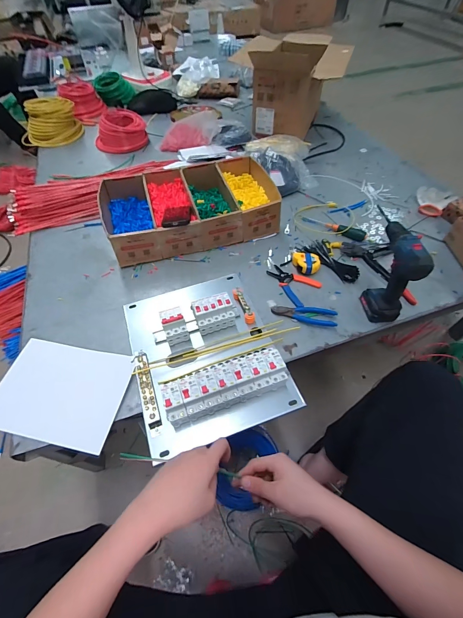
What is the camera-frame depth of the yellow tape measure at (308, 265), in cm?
87.5
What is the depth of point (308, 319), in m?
0.763
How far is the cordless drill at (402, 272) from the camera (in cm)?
73.1
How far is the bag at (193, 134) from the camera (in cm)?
133.6
